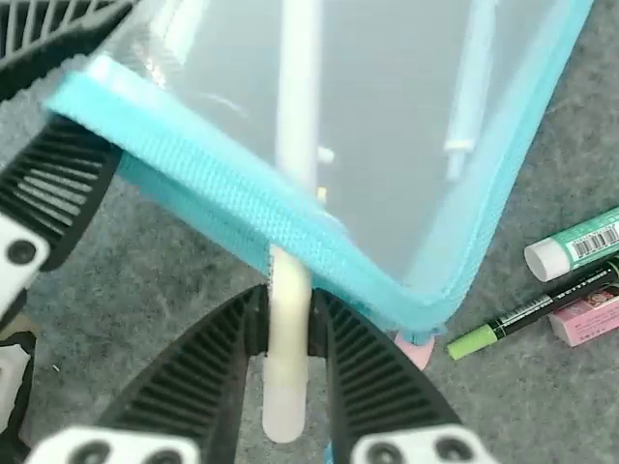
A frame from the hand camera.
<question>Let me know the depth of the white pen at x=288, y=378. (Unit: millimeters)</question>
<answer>It's 127 mm away.</answer>
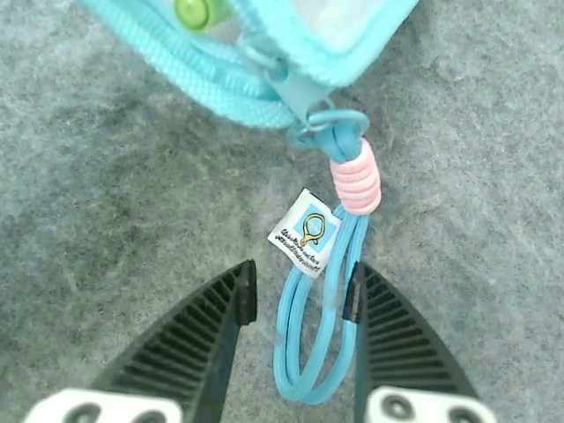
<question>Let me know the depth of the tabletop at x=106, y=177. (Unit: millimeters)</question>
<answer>It's 181 mm away.</answer>
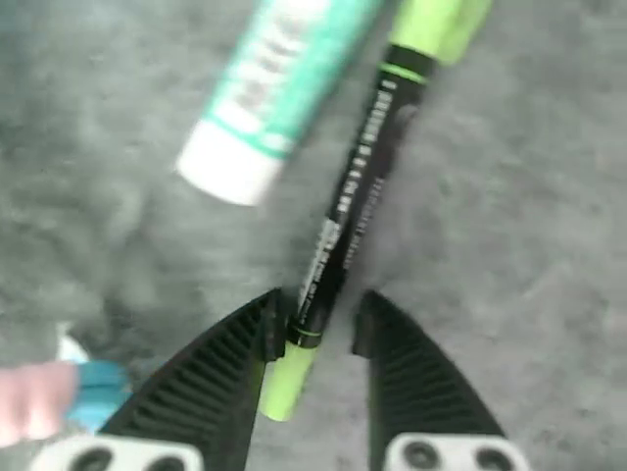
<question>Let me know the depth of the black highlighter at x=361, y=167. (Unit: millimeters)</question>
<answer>It's 102 mm away.</answer>
